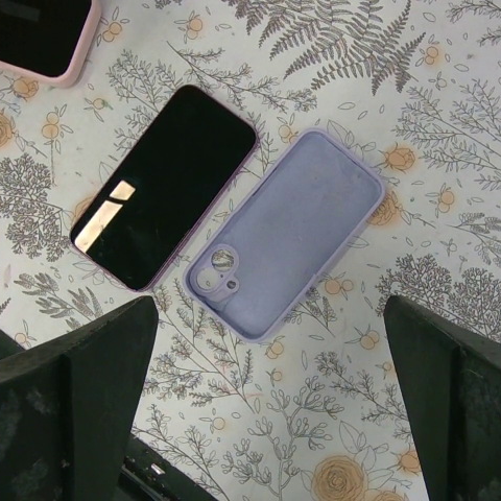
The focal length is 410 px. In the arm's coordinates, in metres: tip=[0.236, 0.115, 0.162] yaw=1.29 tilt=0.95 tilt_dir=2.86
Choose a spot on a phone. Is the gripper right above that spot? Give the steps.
Phone: pixel (190, 151)
Spot straight below the gripper: (272, 298)
Offset right in the picture ~ -0.058 m
Offset up in the picture ~ 0.106 m
Picture right, in the arm's axes = (cos(yaw), sin(yaw)) = (cos(1.29), sin(1.29)) = (0.277, 0.961)
Picture up, in the arm's axes = (-sin(yaw), cos(yaw)) = (-0.961, 0.277)
Move = offset right * picture right + offset up * picture up = -0.058 * (0.277, 0.961) + 0.106 * (-0.961, 0.277) = (-0.118, -0.026) m
New position = tip + move = (0.236, 0.115) + (-0.118, -0.026) = (0.118, 0.089) m
Length of the move = sqrt((-0.118)**2 + (-0.026)**2) = 0.121 m
Lined up (within 0.02 m)? 0.121 >= 0.02, so no
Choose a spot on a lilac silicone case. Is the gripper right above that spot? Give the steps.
Lilac silicone case: pixel (290, 229)
Spot straight below the gripper: (272, 298)
Offset right in the picture ~ 0.014 m
Offset up in the picture ~ 0.050 m
Picture right, in the arm's axes = (cos(yaw), sin(yaw)) = (cos(1.29), sin(1.29)) = (0.277, 0.961)
Picture up, in the arm's axes = (-sin(yaw), cos(yaw)) = (-0.961, 0.277)
Move = offset right * picture right + offset up * picture up = 0.014 * (0.277, 0.961) + 0.050 * (-0.961, 0.277) = (-0.044, 0.027) m
New position = tip + move = (0.236, 0.115) + (-0.044, 0.027) = (0.192, 0.142) m
Length of the move = sqrt((-0.044)**2 + 0.027**2) = 0.052 m
Lined up (within 0.02 m)? 0.052 >= 0.02, so no
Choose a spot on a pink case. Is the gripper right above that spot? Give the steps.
Pink case: pixel (67, 78)
Spot straight below the gripper: (272, 298)
Offset right in the picture ~ -0.150 m
Offset up in the picture ~ 0.164 m
Picture right, in the arm's axes = (cos(yaw), sin(yaw)) = (cos(1.29), sin(1.29)) = (0.277, 0.961)
Picture up, in the arm's axes = (-sin(yaw), cos(yaw)) = (-0.961, 0.277)
Move = offset right * picture right + offset up * picture up = -0.150 * (0.277, 0.961) + 0.164 * (-0.961, 0.277) = (-0.199, -0.099) m
New position = tip + move = (0.236, 0.115) + (-0.199, -0.099) = (0.037, 0.016) m
Length of the move = sqrt((-0.199)**2 + (-0.099)**2) = 0.222 m
Lined up (within 0.02 m)? 0.222 >= 0.02, so no
